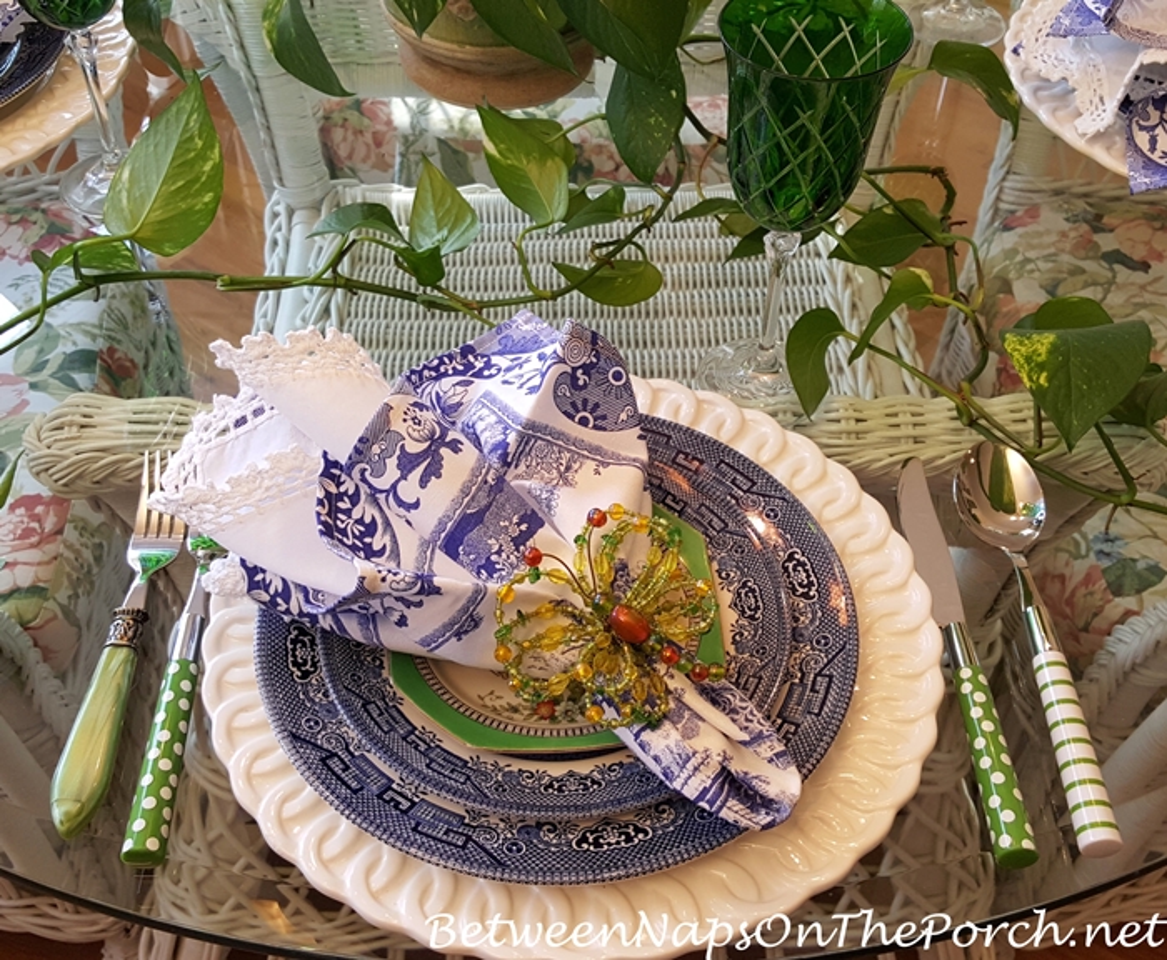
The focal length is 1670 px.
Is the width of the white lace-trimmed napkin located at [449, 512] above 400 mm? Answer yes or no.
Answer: no
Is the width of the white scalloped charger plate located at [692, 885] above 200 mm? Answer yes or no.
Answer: yes
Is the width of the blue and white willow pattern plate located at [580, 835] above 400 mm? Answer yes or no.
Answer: no
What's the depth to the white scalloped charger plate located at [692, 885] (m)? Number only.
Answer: 0.686
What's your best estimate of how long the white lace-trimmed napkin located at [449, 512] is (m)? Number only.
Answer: 0.307
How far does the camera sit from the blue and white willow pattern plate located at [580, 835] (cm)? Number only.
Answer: 67.8
